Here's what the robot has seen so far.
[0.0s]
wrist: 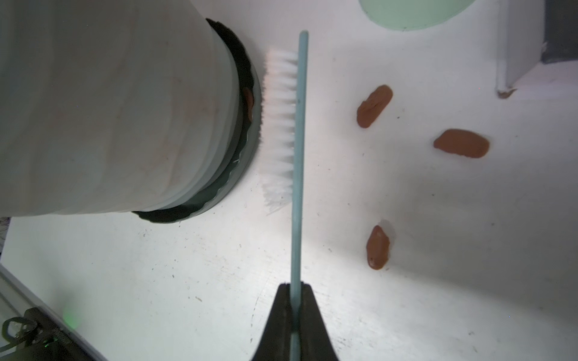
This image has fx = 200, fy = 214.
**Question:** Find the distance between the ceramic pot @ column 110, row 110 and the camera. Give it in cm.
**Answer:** Depth: 11.1 centimeters.

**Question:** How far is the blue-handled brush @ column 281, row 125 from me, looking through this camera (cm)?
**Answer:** Around 9.4 centimeters.

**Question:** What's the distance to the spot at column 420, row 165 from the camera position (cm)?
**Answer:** Maybe 15.9 centimeters.

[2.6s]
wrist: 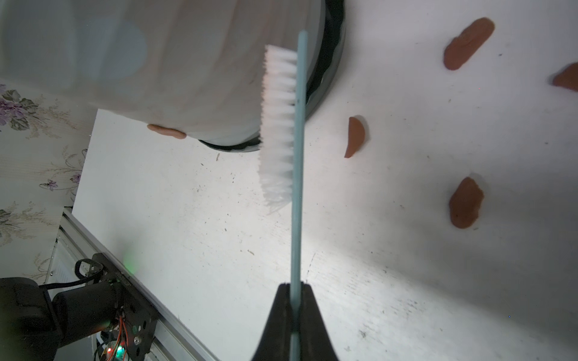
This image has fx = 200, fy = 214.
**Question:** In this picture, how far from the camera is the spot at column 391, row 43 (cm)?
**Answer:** 17.4 centimeters or so.

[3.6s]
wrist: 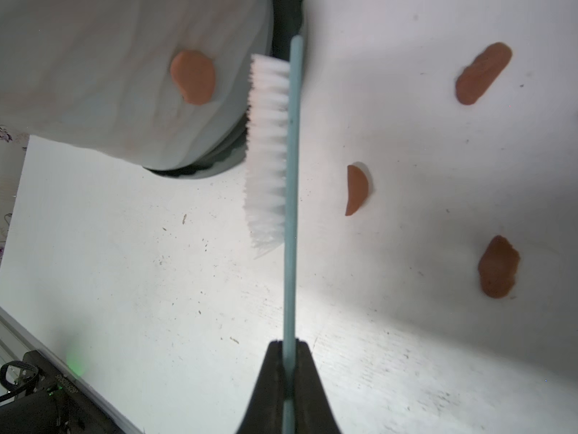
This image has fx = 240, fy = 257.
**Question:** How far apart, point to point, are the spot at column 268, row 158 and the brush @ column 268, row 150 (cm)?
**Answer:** Around 0.3 centimeters.

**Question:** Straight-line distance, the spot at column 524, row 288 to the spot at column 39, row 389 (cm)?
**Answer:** Close to 46.2 centimeters.

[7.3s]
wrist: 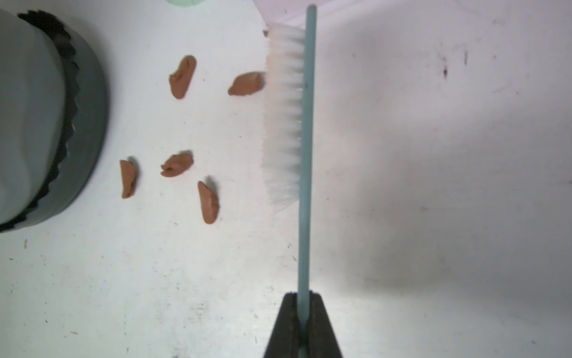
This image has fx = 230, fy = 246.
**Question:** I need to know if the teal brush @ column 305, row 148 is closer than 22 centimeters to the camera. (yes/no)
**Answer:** Yes.

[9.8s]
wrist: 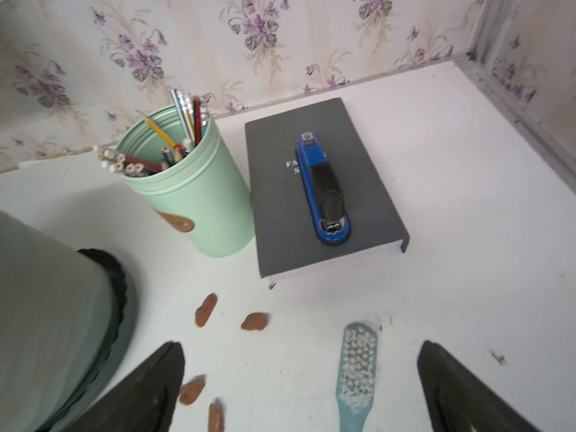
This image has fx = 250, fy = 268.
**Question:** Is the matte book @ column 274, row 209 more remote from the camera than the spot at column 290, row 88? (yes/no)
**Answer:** No.

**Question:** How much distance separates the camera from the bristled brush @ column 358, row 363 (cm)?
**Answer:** The depth is 25.1 centimeters.

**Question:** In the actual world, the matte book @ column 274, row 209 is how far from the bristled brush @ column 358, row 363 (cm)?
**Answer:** Approximately 18.5 centimeters.

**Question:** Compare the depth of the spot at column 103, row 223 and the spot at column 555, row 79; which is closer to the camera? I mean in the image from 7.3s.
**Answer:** I'd say the spot at column 555, row 79.

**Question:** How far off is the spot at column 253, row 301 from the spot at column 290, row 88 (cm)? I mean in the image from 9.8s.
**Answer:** About 43.6 centimeters apart.

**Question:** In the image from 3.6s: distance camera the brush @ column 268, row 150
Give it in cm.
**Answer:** That's 9.3 centimeters.

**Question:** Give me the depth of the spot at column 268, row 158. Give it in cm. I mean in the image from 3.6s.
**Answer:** 9.3 centimeters.

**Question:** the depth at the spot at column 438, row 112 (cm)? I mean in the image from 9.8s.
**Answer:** Maybe 41.6 centimeters.

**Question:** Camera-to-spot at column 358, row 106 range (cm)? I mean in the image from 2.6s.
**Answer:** Somewhere near 18.1 centimeters.

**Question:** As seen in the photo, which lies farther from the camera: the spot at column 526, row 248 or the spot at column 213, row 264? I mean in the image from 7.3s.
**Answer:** I think the spot at column 213, row 264.

